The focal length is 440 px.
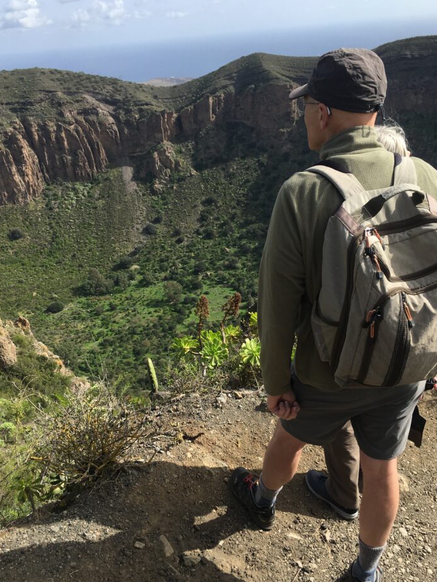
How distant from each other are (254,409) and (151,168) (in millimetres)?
37708

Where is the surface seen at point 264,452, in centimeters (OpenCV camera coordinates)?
(28, 99, 269)

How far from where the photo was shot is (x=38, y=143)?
3652 centimetres

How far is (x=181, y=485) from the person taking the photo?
7.47ft

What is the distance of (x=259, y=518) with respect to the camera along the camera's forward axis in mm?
2042

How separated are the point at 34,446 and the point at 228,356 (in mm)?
1868

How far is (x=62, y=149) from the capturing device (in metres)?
37.5

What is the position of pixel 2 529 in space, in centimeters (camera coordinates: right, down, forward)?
(-99, 109, 200)

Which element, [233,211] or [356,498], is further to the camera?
[233,211]

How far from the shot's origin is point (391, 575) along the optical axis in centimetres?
187

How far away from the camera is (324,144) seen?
4.80ft

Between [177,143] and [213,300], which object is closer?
[213,300]

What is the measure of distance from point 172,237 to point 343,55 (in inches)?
1287

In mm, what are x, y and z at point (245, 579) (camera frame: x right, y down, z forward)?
(110, 1203, 1838)

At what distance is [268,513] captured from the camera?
2.03 meters

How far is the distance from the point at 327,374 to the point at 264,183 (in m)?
34.0

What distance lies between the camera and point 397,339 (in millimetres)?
1247

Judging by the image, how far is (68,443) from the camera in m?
2.18

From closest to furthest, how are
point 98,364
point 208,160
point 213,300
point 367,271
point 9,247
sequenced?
point 367,271 < point 98,364 < point 213,300 < point 9,247 < point 208,160

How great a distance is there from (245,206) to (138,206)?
899 cm

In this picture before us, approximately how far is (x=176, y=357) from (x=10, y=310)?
2178cm

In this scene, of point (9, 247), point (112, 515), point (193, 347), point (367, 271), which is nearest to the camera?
point (367, 271)

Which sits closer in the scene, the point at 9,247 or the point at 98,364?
the point at 98,364
